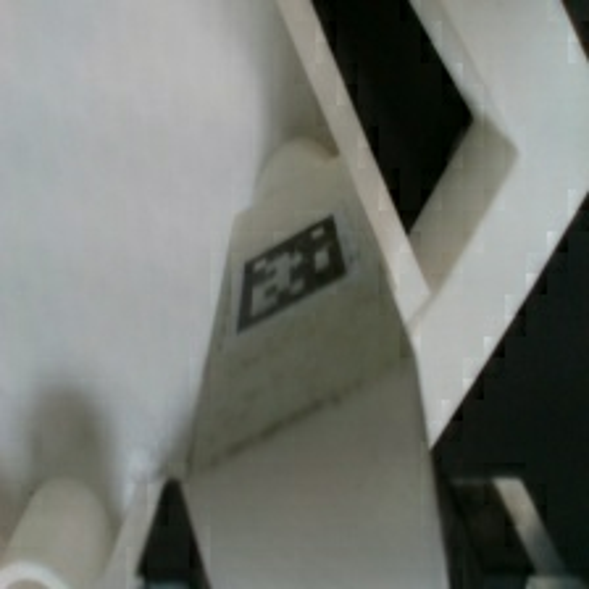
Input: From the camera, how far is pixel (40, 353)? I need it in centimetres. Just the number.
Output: 14.3
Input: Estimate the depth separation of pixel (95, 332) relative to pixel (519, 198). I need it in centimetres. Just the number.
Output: 3.1
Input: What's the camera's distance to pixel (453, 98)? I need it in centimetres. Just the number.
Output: 13.1
